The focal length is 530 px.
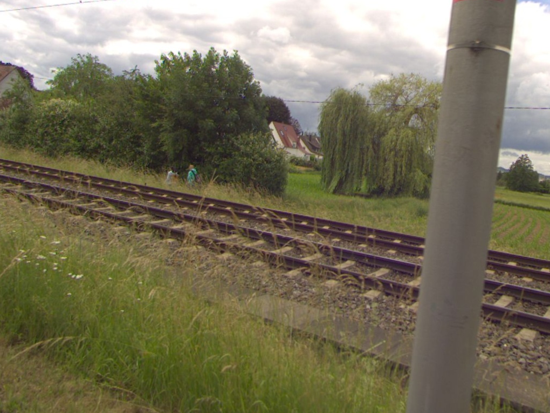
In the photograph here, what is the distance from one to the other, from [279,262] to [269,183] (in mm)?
19410

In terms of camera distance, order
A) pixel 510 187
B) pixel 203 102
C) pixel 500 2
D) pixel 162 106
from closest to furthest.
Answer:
pixel 500 2, pixel 510 187, pixel 203 102, pixel 162 106

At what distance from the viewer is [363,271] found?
8354 millimetres

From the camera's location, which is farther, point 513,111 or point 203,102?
point 203,102

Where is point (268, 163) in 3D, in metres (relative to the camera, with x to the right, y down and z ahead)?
(-0.27, -2.08, 27.33)

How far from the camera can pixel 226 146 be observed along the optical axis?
28.3m

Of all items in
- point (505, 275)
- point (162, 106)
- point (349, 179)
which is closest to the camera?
point (505, 275)

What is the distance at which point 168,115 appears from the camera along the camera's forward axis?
28838mm

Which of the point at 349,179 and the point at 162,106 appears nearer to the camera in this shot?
the point at 162,106

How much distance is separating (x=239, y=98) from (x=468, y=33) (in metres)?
26.9

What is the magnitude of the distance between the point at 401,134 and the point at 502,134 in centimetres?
5065

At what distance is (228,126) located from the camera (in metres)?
28.2

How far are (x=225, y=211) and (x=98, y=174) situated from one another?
12.1 meters

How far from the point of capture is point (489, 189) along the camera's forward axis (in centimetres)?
160

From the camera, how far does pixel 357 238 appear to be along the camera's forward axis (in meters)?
10.9

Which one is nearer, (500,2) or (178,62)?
(500,2)

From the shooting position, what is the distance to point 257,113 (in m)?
29.2

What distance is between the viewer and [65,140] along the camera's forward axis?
36611mm

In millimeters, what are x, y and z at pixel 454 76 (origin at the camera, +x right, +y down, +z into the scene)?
(591, -412, 1671)

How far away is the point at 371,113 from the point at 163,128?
27400 mm

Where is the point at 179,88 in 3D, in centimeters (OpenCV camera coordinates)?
(-481, -584, 2801)

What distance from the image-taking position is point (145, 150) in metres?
32.3

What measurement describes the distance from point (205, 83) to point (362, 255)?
20590 millimetres
